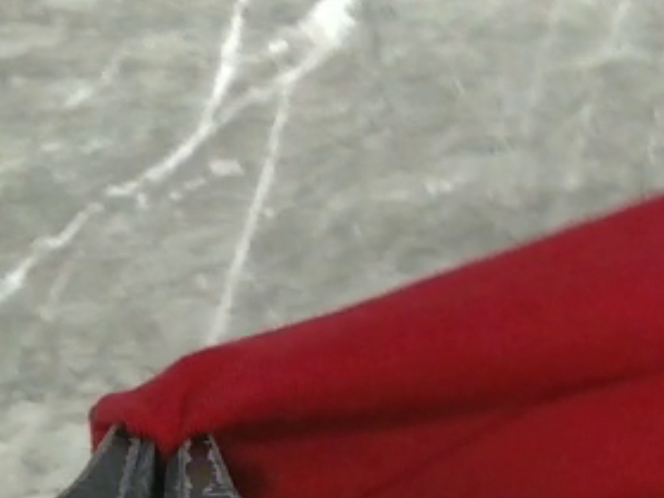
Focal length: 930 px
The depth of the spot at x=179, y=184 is 26.0 centimeters.
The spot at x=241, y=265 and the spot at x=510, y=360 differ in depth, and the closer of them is the spot at x=510, y=360.
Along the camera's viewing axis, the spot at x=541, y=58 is 27.2 centimeters out.
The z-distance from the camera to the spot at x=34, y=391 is 23.9 centimeters.
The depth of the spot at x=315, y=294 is 24.8 centimeters.
